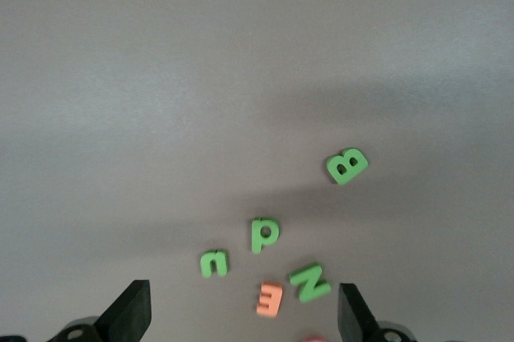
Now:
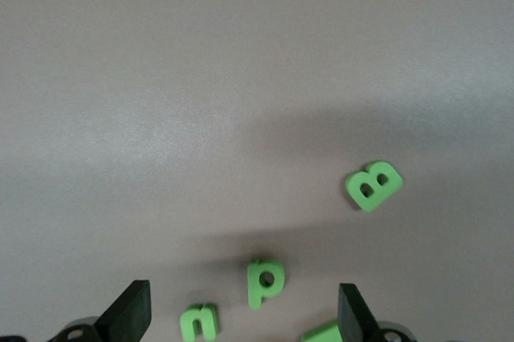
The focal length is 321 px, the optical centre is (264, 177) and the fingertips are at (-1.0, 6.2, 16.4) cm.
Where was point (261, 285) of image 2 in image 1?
[261, 236]
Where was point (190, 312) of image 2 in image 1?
[208, 255]
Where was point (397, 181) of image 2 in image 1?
[363, 163]
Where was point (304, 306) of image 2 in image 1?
[292, 252]
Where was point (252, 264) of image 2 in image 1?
[255, 220]
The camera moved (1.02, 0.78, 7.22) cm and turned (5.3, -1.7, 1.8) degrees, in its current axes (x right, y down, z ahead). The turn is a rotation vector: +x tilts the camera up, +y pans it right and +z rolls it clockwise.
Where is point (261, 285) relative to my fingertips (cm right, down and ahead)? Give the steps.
In image 1: (261, 236)
Lens distortion: small
With the camera's turn undone = (261, 236) rotated by (-5.3, 1.7, -1.8) degrees = (273, 267)
Parallax in y = 267 - 285 = -18 px
Pixels from centre = 267 - 177 = 90 px
Depth = (focal length * move down - pixels from centre * move ahead) / parallax = (321 * 0.78 - 90 * 7.22) / (-18) = (250.38 - 649.8) / (-18) = -399.42 / (-18) = 22.2 cm
Right of the camera = (x - centre x) * depth / focal length = (261 - 264) * 22.2 / 321 = -0.2 cm
Down from the camera = (y - centre y) * depth / focal length = (285 - 177) * 22.2 / 321 = 7.5 cm
From the fingertips = (right, down, depth) - fingertips = (-0.2, 7.5, 22.2) - (-1.0, 6.2, 16.4) = (0.8, 1.3, 5.8) cm
Is that point where the fingertips would close? no
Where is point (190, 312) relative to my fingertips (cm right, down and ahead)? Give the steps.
In image 1: (208, 255)
Lens distortion: small
With the camera's turn undone = (208, 255) rotated by (-5.3, 1.7, -1.8) degrees = (219, 288)
Parallax in x = 219 - 190 = 29 px
Pixels from centre = 219 - 264 = -45 px
Depth = (focal length * move right - pixels from centre * move ahead) / parallax = (321 * 1.02 - (-45) * 7.22) / 29 = (327.42 - (-324.9)) / 29 = 652.32 / 29 = 22.5 cm
Right of the camera = (x - centre x) * depth / focal length = (190 - 264) * 22.5 / 321 = -5.2 cm
Down from the camera = (y - centre y) * depth / focal length = (312 - 177) * 22.5 / 321 = 9.5 cm
From the fingertips = (right, down, depth) - fingertips = (-5.2, 9.5, 22.5) - (-1.0, 6.2, 16.4) = (-4.2, 3.3, 6.1) cm
Is that point where the fingertips would close? no
